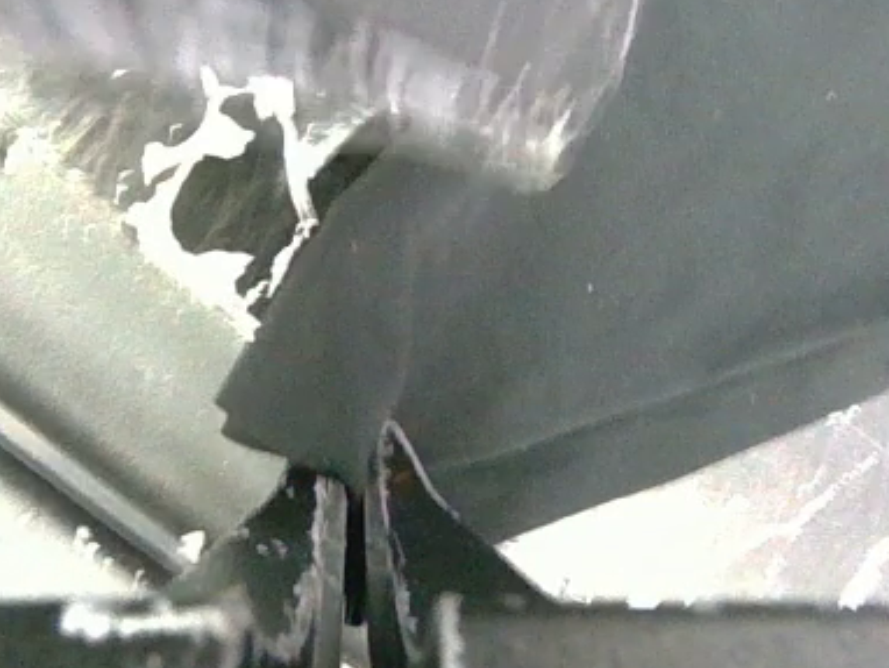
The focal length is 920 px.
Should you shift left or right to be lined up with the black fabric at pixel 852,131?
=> right
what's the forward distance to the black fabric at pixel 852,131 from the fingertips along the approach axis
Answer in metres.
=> 0.044
